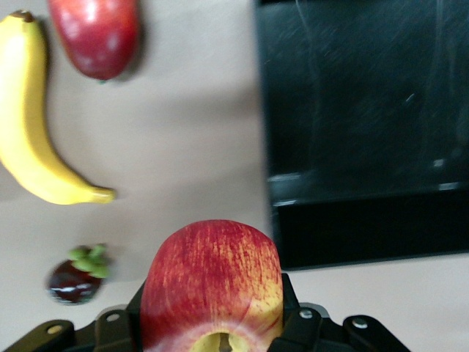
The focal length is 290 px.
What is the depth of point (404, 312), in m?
0.430
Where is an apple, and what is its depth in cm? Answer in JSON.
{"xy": [212, 290], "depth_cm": 10.7}
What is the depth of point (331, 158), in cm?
31.6
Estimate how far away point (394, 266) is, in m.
0.389
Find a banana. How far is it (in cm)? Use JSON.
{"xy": [28, 155], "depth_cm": 27.4}
